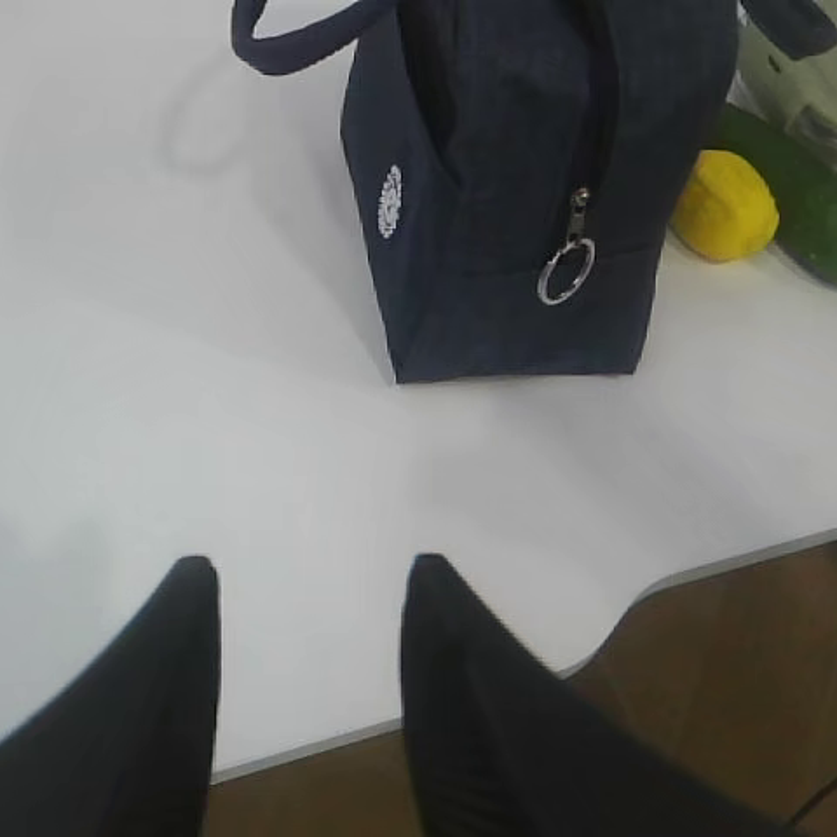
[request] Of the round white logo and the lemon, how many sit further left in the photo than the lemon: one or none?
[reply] One
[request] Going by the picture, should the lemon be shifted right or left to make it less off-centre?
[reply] Left
